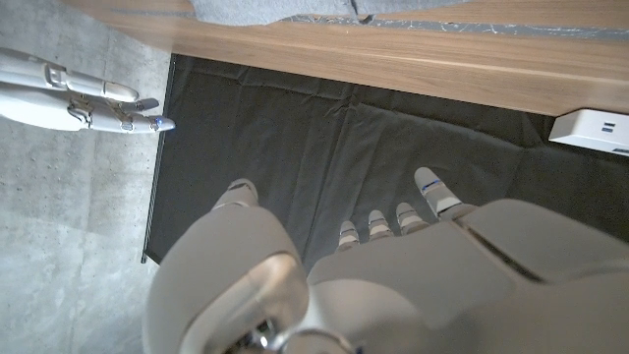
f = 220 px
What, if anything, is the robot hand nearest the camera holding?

Nothing

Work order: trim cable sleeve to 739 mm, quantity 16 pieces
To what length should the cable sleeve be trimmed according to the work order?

739 mm

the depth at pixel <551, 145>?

44.4 cm

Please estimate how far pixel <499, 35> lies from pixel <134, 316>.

163.5 cm

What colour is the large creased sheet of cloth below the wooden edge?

Black

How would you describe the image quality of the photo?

The picture is a little soft and grainy, but the main shapes are easy to make out.

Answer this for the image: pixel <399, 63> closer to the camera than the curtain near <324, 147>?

Yes

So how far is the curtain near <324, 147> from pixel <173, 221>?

70.2 cm

